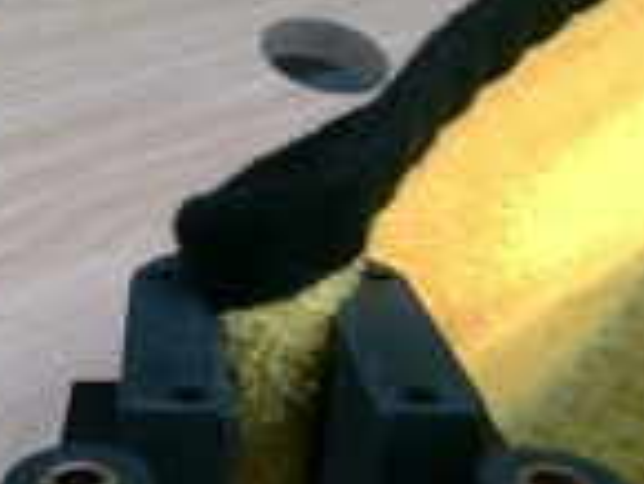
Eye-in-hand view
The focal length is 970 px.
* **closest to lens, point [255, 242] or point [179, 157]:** point [255, 242]
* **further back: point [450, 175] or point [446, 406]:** point [450, 175]
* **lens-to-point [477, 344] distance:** 11.9 centimetres
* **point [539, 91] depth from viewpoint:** 12.1 centimetres
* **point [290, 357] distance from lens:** 9.2 centimetres
